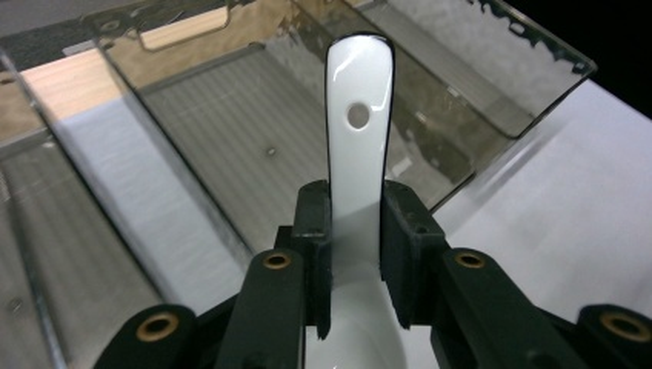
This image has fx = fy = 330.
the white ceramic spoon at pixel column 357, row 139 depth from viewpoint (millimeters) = 80
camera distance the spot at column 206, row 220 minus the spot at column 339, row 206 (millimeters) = 169
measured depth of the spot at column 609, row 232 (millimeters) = 308
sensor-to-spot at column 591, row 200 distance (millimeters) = 324
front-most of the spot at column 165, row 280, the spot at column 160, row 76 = spot at column 165, row 280
